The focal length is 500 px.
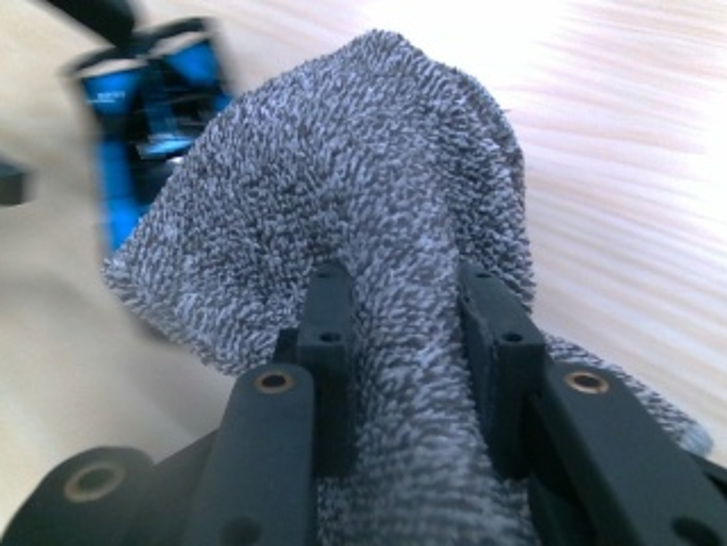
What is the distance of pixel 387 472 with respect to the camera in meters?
0.072

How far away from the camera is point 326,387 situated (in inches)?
2.78

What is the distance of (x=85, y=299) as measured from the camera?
18.5cm

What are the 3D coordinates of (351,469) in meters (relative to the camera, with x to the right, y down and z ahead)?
(-0.002, 0.030, 0.074)

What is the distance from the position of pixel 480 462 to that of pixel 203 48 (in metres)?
0.211

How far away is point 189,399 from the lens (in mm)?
158

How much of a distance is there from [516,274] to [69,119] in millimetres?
240

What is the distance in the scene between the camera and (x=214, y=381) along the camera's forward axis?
0.526 feet

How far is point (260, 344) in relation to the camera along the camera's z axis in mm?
105

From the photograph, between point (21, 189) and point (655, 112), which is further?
point (655, 112)

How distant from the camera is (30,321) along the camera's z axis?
182 mm

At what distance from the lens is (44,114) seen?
0.833 feet

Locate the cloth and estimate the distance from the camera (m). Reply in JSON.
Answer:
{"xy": [375, 171], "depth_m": 0.098}

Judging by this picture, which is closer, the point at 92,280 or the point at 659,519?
the point at 659,519

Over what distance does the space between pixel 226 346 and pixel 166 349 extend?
0.230 feet

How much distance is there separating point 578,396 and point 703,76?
21.4 cm

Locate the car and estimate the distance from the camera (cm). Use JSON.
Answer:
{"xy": [153, 103], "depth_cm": 19.3}

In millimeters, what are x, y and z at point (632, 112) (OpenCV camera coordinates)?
(111, -66, 204)
